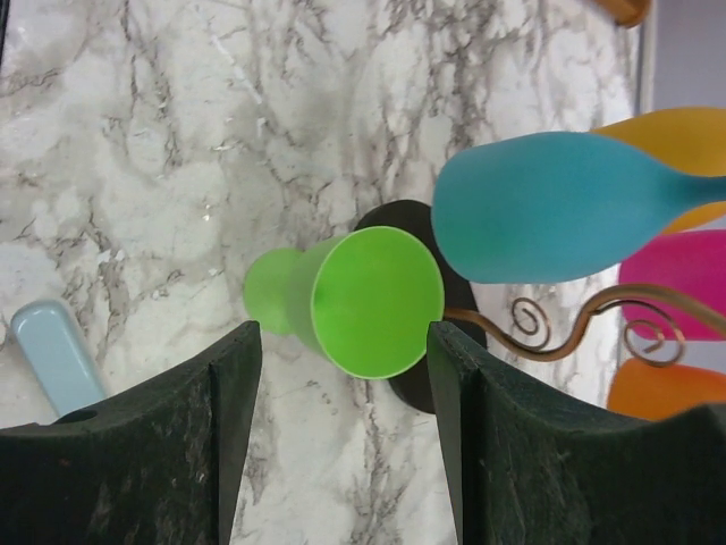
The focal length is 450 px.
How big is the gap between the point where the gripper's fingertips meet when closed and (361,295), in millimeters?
161

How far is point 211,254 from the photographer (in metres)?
0.360

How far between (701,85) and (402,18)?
1.480 feet

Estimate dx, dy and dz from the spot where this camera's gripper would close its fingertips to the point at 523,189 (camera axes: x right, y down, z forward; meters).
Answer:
(0.078, -0.057, 0.051)

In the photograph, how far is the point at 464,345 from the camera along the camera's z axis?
11.8 cm

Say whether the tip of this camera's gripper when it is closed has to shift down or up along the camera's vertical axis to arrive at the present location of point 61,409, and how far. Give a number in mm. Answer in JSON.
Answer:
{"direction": "down", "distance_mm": 66}

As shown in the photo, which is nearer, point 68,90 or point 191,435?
point 191,435

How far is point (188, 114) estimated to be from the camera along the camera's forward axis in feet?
1.153

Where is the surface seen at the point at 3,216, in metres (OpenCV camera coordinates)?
(-0.242, -0.039, 0.296)

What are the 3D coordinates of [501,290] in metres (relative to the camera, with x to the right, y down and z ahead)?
(0.157, 0.018, 0.512)

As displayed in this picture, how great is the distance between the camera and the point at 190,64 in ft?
1.153

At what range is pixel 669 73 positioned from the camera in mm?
644

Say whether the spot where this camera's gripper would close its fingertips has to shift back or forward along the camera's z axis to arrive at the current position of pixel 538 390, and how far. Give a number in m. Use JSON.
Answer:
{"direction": "back", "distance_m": 0.061}

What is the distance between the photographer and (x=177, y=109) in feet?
1.140

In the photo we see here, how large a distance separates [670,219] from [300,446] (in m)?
0.334

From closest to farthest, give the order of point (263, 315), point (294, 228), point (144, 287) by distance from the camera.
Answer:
point (144, 287)
point (263, 315)
point (294, 228)

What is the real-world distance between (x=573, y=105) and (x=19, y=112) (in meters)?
0.584

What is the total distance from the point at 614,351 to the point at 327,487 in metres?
0.444

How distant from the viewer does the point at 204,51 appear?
0.357 m

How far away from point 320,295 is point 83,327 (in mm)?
171

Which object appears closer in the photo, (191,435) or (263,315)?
(191,435)

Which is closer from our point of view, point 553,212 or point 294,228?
point 553,212

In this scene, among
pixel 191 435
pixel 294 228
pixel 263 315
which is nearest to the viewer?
pixel 191 435

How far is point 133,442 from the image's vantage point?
0.212 feet

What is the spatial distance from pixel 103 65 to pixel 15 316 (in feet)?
0.619

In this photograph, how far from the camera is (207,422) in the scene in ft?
0.311

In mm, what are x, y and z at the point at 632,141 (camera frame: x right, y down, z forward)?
(162, -81, 267)
